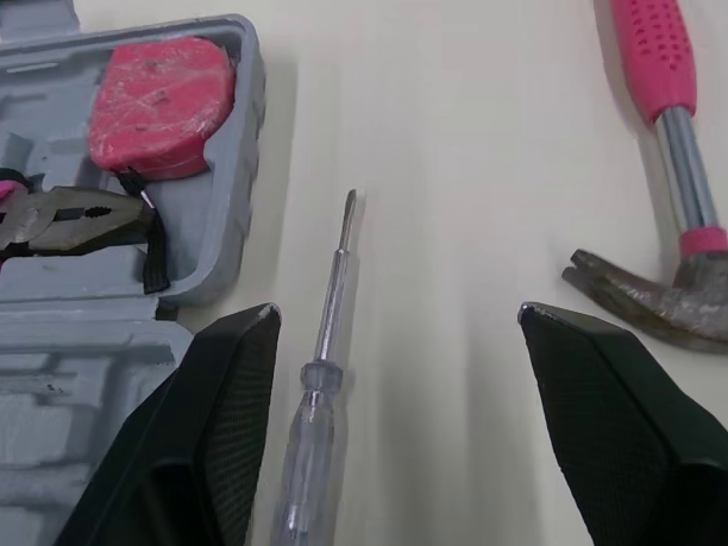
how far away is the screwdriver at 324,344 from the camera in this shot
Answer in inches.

Its depth is about 5.7 inches.

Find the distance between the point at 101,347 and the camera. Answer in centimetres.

Depth: 14.2 centimetres.

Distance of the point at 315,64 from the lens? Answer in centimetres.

It's about 19.3 centimetres away.

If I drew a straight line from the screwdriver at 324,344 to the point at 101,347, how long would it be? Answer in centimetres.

Straight line: 6.8 centimetres.

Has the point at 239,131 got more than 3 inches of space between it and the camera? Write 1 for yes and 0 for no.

1

